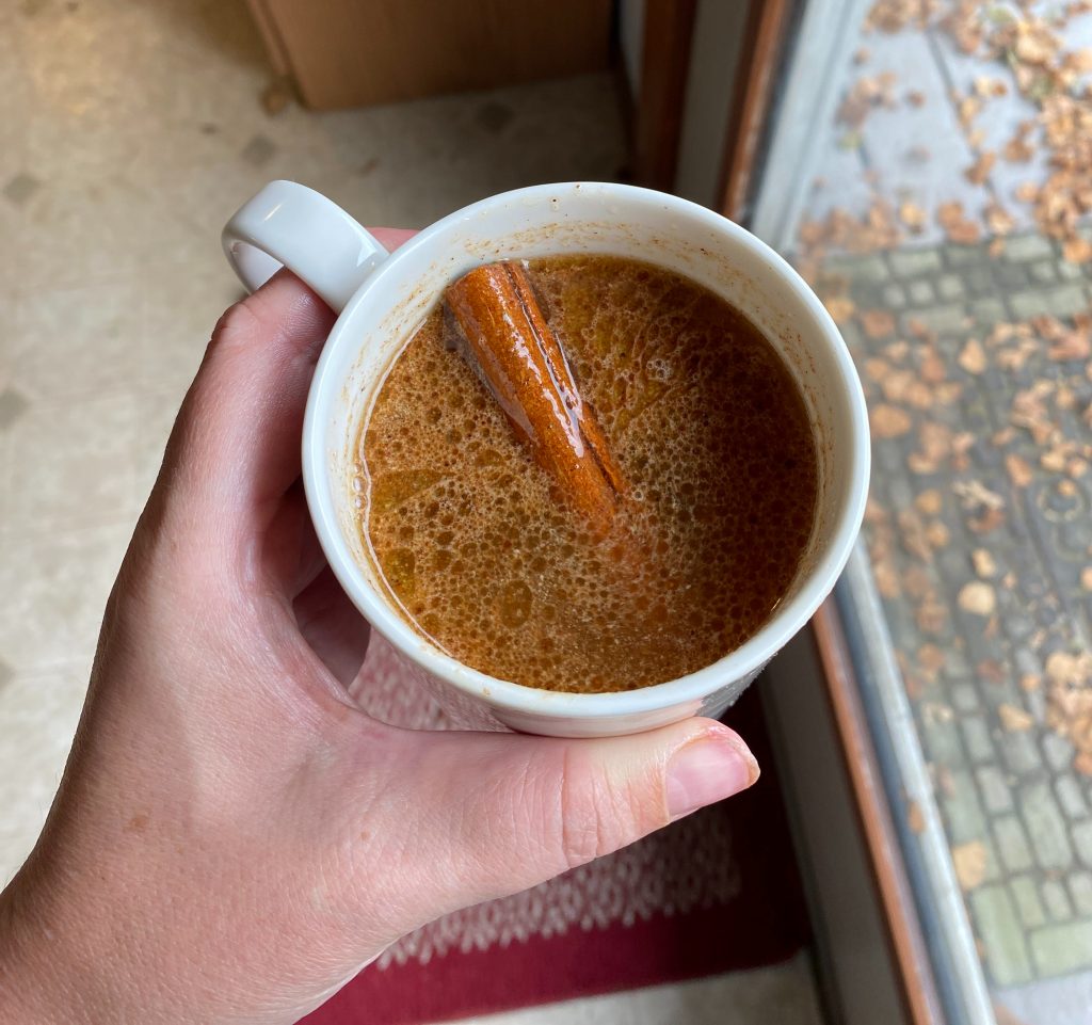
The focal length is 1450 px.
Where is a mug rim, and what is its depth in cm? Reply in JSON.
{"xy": [512, 688], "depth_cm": 20.6}
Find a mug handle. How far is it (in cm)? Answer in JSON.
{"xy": [301, 241], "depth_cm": 23.2}
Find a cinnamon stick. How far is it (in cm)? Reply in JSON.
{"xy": [534, 385], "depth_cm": 23.8}
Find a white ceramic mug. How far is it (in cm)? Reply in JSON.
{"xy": [534, 234], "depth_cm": 24.1}
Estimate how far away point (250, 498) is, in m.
0.247
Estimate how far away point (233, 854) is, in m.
0.227
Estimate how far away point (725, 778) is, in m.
0.231
